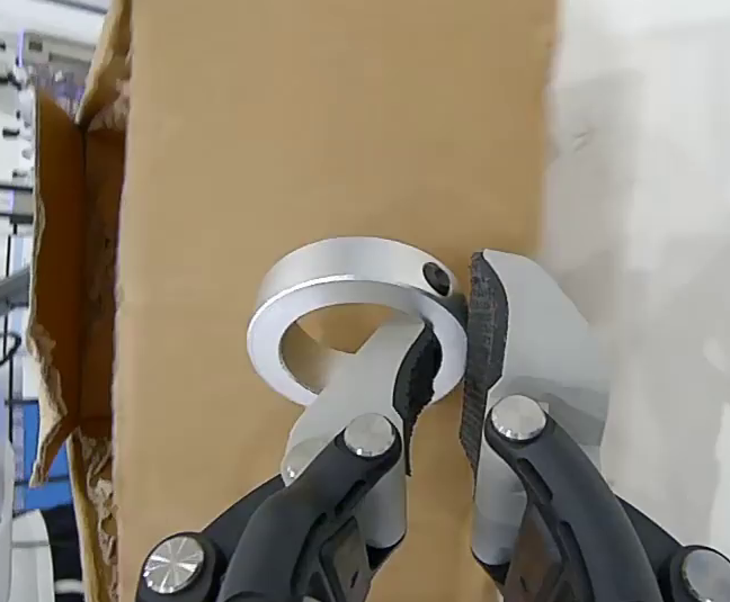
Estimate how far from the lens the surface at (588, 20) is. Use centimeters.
20.4cm from the camera.
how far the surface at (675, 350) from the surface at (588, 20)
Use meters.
I'd say 0.138m.
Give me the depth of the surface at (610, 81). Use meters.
Somewhere near 0.195m.
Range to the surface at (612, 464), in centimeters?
Close to 19.7cm.
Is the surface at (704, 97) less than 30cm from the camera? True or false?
true
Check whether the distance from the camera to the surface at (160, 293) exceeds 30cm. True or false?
false
